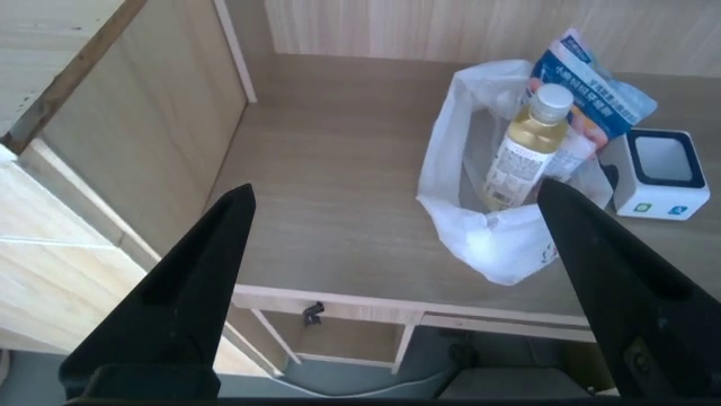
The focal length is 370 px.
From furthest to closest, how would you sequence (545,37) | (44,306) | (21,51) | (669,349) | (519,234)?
(545,37), (44,306), (519,234), (21,51), (669,349)

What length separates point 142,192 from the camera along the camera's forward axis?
1.287 feet

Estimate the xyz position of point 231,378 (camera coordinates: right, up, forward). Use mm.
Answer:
(-367, -474, 1073)

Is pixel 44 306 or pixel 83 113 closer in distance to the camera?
pixel 83 113

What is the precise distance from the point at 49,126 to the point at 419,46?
0.586m

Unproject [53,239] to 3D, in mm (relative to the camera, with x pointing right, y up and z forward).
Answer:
(-303, -27, 371)

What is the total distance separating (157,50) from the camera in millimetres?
397

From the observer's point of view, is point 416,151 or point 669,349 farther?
point 416,151

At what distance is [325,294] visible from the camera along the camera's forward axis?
463 millimetres

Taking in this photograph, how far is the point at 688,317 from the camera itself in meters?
0.076

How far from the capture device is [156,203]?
1.374ft

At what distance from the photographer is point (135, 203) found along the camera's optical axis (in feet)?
1.257

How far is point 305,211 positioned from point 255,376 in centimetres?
75.5

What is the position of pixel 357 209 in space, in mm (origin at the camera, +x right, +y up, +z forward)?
(-3, 3, 529)

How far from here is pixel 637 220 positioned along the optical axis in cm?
52.2

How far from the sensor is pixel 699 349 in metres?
0.071

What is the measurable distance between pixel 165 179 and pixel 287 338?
58.0 cm

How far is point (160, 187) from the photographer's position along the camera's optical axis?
42.4cm

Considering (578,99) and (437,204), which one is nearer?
(437,204)

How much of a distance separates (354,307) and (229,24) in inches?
17.22

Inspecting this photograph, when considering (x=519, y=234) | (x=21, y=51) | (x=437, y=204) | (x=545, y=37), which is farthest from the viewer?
(x=545, y=37)

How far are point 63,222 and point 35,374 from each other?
1140 millimetres

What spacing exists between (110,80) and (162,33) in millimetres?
101
